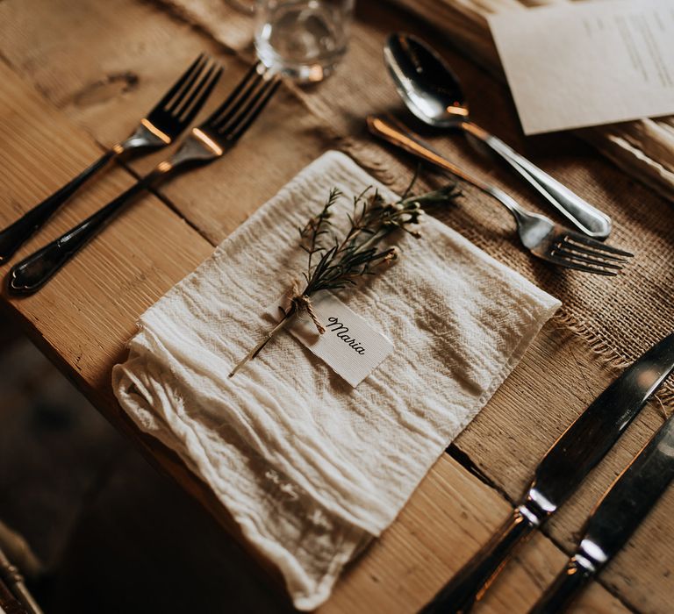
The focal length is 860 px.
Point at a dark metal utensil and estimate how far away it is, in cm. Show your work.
Location: (527, 223)
Endpoints: (369, 117), (617, 273)
Apparent span = √((617 - 369)² + (273 - 117)²) = 293 px
Real span ≈ 16.3 cm
Depth = focal length · real span / apparent span = 860 · 16.3 / 293 = 47.8 cm
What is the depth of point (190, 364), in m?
0.422
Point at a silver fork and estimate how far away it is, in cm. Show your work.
Location: (183, 157)
Endpoints: (10, 289), (278, 78)
Apparent span = √((278 - 10)² + (289 - 78)²) = 341 px
Real span ≈ 20.1 cm
Depth = focal length · real span / apparent span = 860 · 20.1 / 341 = 50.7 cm
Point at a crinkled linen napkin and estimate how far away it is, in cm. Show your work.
Location: (298, 404)
Endpoints: (186, 460), (505, 267)
Apparent span = √((505 - 186)² + (460 - 267)²) = 373 px
Real span ≈ 18.4 cm
Depth = focal length · real span / apparent span = 860 · 18.4 / 373 = 42.4 cm
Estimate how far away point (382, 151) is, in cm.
52.5
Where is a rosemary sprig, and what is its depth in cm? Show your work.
Location: (350, 247)
Endpoints: (229, 374), (454, 186)
Apparent span = √((454 - 229)² + (374 - 186)²) = 293 px
Real span ≈ 15.7 cm
Depth = focal length · real span / apparent span = 860 · 15.7 / 293 = 46.1 cm
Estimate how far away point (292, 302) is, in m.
0.439
